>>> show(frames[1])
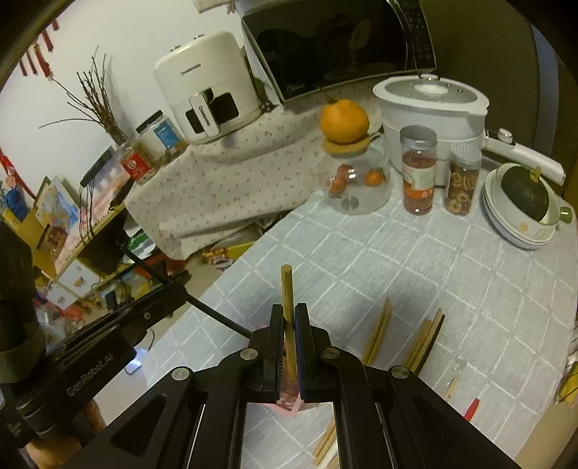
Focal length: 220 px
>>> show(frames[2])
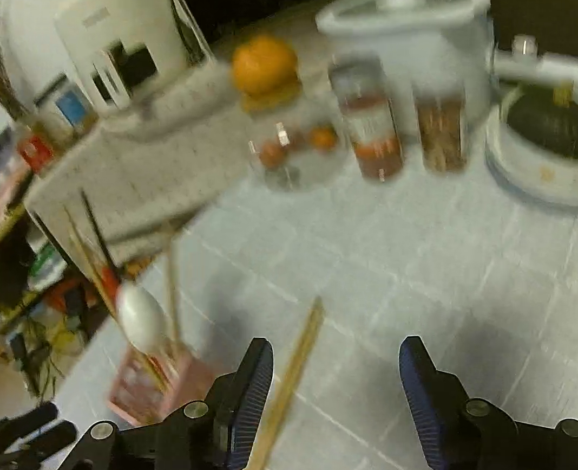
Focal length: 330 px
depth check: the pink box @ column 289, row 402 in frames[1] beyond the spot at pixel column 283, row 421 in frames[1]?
no

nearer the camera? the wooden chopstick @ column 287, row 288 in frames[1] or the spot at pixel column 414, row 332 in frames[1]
the wooden chopstick @ column 287, row 288 in frames[1]

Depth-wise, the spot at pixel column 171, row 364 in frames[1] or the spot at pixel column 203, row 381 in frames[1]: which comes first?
the spot at pixel column 203, row 381 in frames[1]

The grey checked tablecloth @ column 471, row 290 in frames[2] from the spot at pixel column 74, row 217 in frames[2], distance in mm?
804mm

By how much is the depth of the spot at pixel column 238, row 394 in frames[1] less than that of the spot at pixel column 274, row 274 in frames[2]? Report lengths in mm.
313mm

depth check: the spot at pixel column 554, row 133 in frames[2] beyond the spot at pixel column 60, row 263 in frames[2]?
no

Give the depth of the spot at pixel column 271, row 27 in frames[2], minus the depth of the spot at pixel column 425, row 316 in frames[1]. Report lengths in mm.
273mm

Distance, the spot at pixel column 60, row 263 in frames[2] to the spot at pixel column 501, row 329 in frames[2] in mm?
935mm

